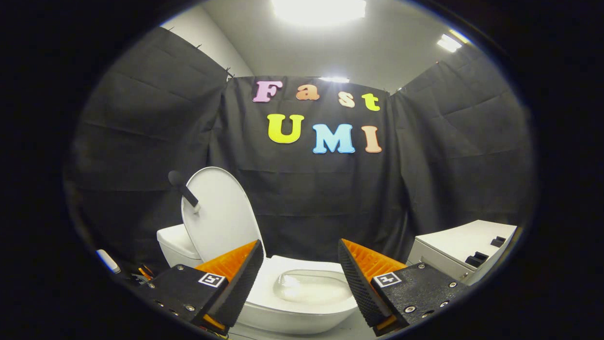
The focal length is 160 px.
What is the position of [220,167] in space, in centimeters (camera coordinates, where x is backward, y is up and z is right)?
(-114.6, 3.2, -64.4)

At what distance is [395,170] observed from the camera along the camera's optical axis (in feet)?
4.039

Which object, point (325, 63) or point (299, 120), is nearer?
point (299, 120)

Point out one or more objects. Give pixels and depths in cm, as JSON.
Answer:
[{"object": "toilet lid", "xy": [218, 213], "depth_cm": 38.4}]

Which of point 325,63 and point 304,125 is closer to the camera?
point 304,125

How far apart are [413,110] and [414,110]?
0.011m

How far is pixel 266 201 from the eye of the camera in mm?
1183

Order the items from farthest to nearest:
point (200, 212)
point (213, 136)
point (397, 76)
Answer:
point (397, 76), point (213, 136), point (200, 212)

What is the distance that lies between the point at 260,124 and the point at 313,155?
0.564m

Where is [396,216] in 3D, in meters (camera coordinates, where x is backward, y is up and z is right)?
(-1.118, -0.444, 0.795)

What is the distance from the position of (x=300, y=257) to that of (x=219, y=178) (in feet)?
3.400

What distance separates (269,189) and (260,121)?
2.286 ft

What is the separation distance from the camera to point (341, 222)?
1.170 meters

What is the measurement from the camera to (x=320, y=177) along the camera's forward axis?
125.5 cm

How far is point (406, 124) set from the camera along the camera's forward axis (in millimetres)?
1239

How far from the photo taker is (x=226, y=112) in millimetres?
1237

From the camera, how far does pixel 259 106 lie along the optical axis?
136.1cm

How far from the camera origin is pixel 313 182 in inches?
48.97
